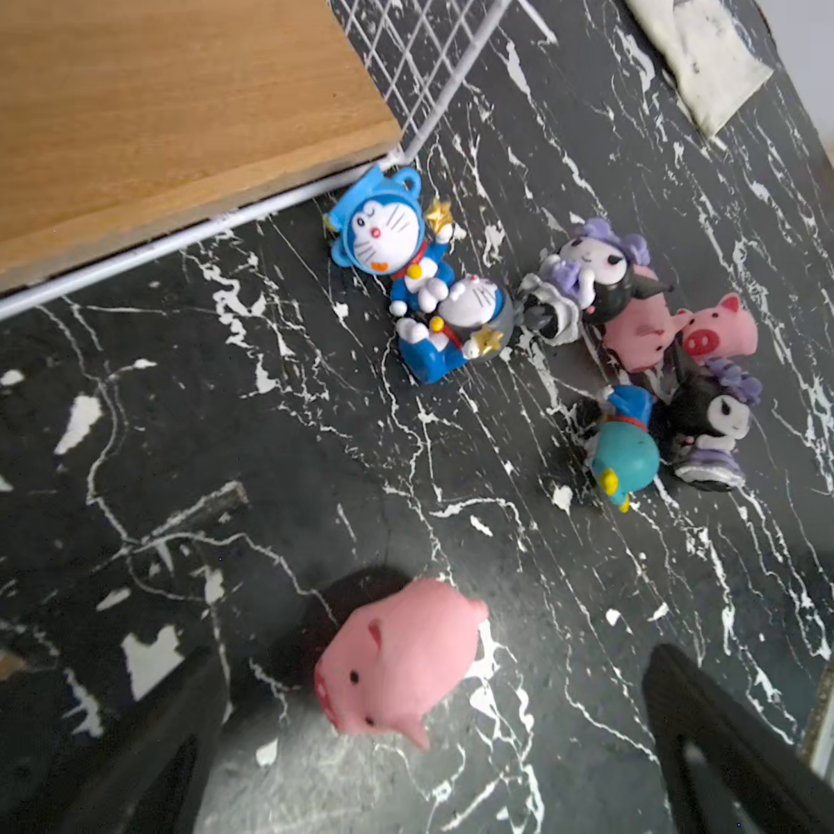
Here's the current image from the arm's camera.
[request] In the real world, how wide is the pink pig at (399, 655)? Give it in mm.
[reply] 34
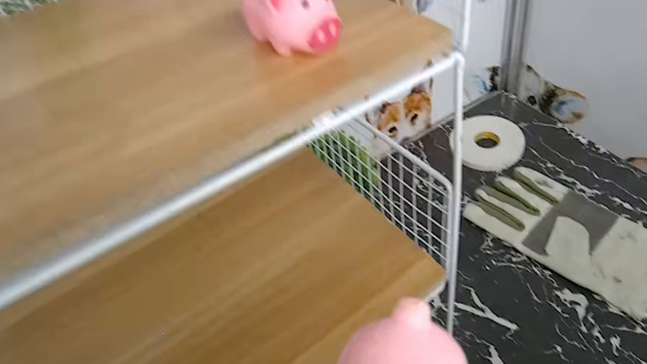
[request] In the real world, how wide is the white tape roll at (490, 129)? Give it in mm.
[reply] 102
